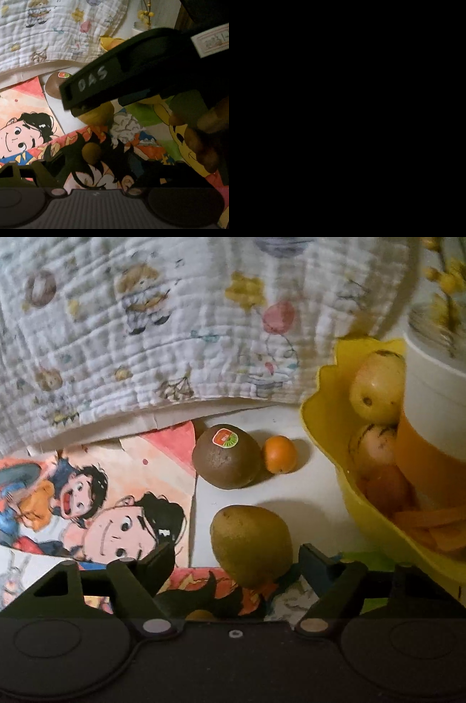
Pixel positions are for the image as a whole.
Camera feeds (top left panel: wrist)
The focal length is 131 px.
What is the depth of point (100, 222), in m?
0.037
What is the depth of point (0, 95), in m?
0.216
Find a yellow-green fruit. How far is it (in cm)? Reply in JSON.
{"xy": [97, 114], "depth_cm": 19.5}
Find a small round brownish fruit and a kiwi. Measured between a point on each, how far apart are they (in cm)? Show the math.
Small round brownish fruit: pixel (92, 152), depth ≈ 17.0 cm
Kiwi: pixel (54, 86), depth ≈ 22.7 cm
Difference in the image plane ≈ 13.0 cm
Depth difference = 22.7 - 17.0 = 5.7 cm
Distance = √(difference in the image plane² + depth difference²) = √(13.0² + 5.7²) = 14.2 cm
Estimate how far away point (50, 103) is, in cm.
24.5
